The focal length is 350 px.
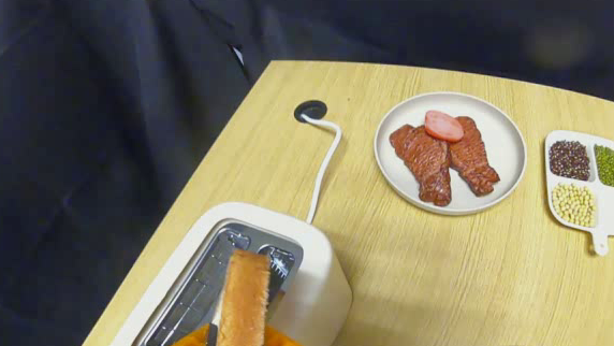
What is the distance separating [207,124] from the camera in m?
0.977

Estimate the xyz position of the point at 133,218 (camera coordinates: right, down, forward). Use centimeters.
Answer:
(-47.8, 14.6, 88.9)

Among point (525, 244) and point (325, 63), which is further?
point (325, 63)

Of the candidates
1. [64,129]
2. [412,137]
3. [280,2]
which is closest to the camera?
[412,137]

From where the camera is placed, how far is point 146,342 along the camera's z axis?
8.44 inches

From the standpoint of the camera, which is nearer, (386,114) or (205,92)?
(386,114)

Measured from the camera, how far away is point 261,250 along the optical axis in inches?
9.66

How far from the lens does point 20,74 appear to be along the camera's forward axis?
0.549 m

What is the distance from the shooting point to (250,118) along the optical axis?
618mm

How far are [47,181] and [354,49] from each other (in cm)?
80.9

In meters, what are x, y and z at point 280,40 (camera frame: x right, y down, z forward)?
(-0.057, -0.412, 0.895)

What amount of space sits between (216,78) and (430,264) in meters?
0.788

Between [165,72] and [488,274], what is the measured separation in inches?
32.88

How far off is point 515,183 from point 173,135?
818 millimetres

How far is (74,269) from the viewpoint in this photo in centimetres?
72.7

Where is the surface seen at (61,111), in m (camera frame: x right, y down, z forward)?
(-0.557, -0.174, 0.662)

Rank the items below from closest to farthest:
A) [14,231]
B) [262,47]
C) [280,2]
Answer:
[14,231], [280,2], [262,47]

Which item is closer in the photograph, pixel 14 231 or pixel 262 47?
pixel 14 231

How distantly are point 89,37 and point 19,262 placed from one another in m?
0.656

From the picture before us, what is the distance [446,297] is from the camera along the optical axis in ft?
1.113

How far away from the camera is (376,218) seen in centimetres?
42.5

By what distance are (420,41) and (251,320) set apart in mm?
723

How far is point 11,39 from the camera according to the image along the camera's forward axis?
50.4 cm
